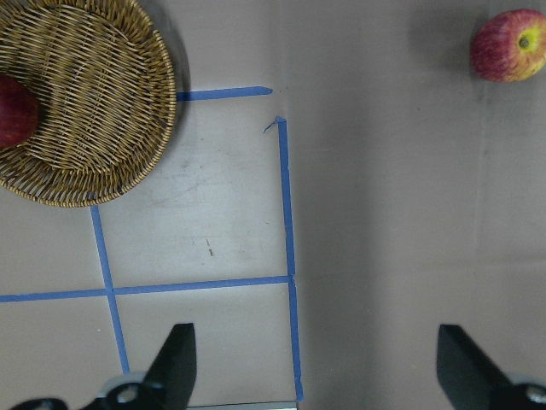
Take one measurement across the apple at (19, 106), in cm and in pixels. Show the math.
True size ≈ 6.3 cm
Edges: (19, 83), (19, 143)
Apparent size = 143 − 83 = 60 px
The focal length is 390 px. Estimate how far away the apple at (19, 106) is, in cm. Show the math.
Depth = focal length × true size ÷ apparent size = 390 × 6.3 ÷ 60 = 41.0 cm
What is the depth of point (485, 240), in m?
0.505
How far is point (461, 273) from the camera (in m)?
0.515
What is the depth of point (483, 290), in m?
0.522
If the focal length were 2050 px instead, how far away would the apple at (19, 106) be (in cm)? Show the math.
Depth = focal length × true size ÷ apparent size = 2050 × 6.3 ÷ 60 = 215.2 cm
